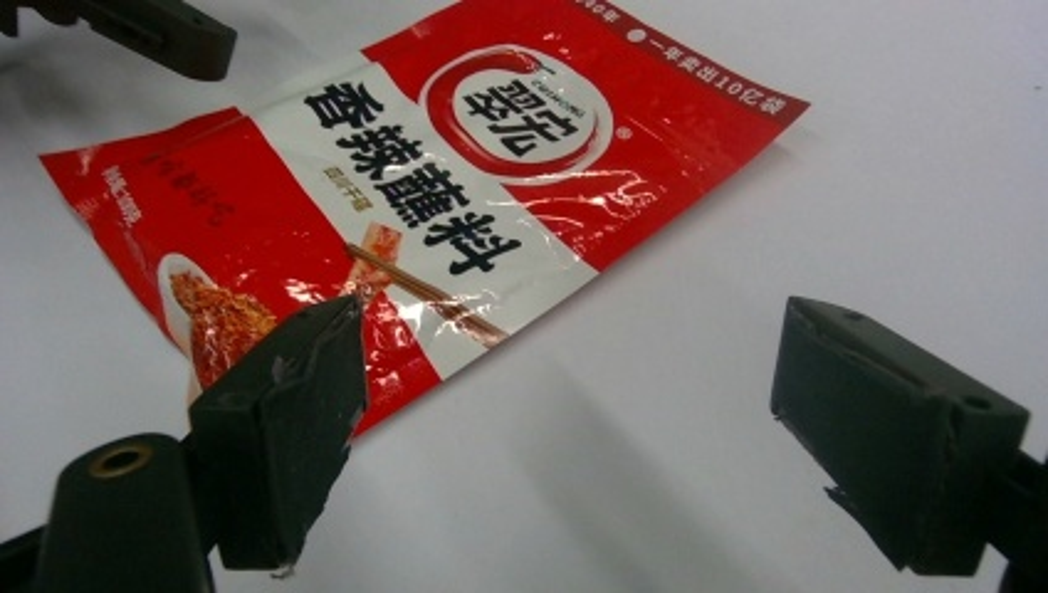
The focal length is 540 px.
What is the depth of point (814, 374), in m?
0.083
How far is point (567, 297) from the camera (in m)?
0.168
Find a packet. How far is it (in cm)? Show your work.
Location: (446, 181)
Endpoints: (152, 312), (761, 86)
Apparent size = √((761 - 152)² + (312 - 86)²) = 650 px
Real size ≈ 22.2 cm
Depth = focal length · real size / apparent size = 540 · 22.2 / 650 = 18.4 cm
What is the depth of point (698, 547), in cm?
13.2
